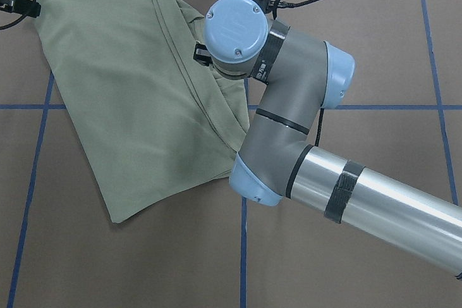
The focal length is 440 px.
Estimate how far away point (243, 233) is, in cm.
81.0
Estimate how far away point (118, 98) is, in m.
0.892
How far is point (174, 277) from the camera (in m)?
0.780
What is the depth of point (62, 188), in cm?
83.0
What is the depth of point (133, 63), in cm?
91.2
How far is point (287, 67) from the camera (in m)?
0.545
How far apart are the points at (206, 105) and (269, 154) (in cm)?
37.4
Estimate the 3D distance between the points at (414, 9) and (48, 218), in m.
0.878
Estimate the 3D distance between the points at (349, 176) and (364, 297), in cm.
33.8
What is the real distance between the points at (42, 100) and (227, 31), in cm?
55.5
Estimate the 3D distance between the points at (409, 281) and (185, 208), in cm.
42.5
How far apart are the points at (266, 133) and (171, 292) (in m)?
0.375
